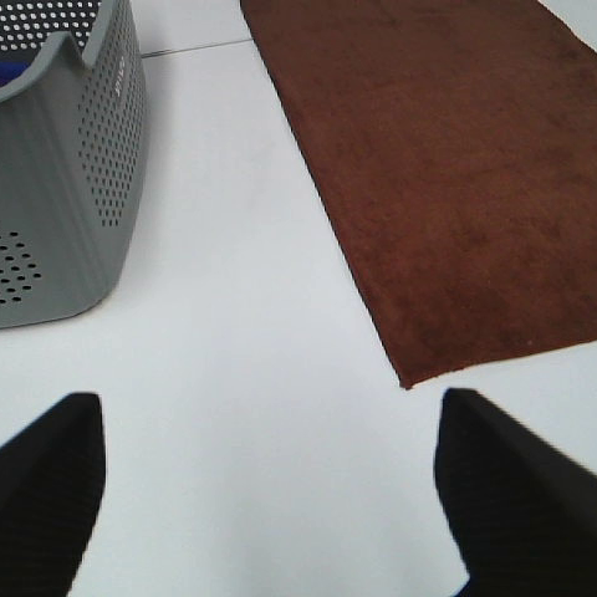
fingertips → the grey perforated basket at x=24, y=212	29.2cm.
